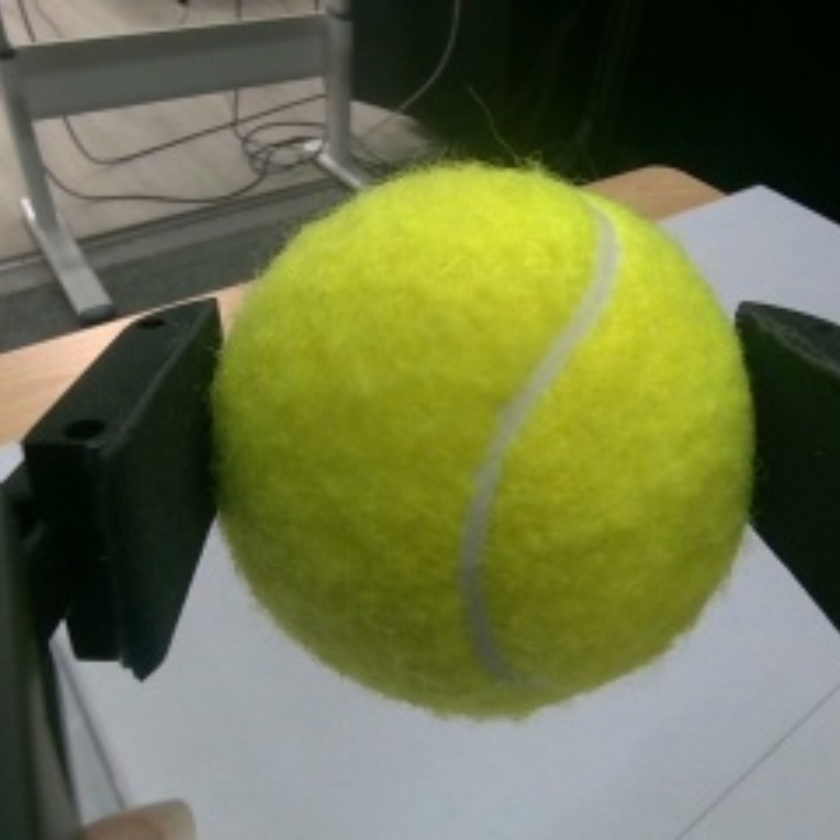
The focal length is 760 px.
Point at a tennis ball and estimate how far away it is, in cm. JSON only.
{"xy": [481, 404], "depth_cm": 7.8}
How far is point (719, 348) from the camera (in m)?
0.09
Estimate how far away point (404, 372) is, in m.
0.08
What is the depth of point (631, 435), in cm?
8.0
